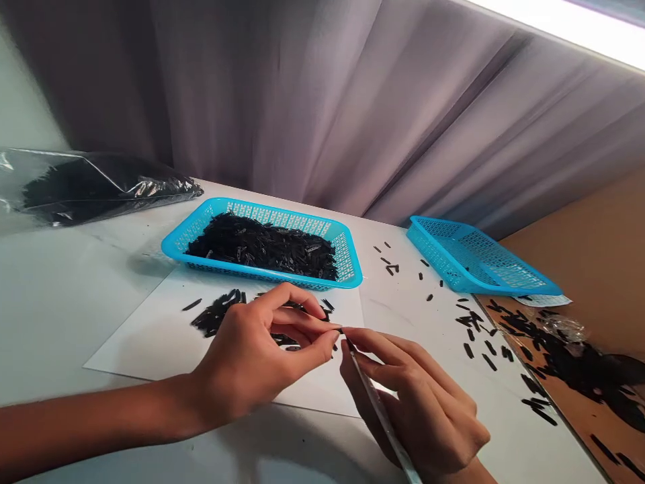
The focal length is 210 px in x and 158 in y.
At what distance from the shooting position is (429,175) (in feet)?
1.664

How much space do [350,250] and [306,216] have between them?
129 mm

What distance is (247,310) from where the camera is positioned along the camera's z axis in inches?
5.80

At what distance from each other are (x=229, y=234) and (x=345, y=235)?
21.4 centimetres

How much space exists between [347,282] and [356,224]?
305 millimetres

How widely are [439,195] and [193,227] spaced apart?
1.815 ft

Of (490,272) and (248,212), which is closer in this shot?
(248,212)

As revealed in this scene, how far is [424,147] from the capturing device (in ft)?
1.506

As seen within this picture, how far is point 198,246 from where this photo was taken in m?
0.291

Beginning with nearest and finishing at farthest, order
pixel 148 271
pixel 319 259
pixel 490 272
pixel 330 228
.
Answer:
1. pixel 148 271
2. pixel 319 259
3. pixel 330 228
4. pixel 490 272

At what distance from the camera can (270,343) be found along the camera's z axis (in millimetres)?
148

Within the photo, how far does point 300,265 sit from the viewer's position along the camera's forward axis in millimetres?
338

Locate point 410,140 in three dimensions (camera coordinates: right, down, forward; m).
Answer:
(0.168, -0.264, 0.438)

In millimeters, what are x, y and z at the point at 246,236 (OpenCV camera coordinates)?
(-123, -13, 324)

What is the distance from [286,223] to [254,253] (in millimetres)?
148

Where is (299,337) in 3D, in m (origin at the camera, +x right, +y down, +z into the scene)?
(-0.021, 0.113, 0.188)

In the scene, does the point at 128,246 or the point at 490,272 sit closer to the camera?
the point at 128,246

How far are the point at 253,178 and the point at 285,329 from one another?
503mm

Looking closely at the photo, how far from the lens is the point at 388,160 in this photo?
480mm

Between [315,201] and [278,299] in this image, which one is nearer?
[278,299]

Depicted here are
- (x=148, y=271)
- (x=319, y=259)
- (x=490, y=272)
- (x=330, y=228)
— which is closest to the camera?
(x=148, y=271)

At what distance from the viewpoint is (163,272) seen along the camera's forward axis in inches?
10.46

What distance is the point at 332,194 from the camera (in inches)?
23.08
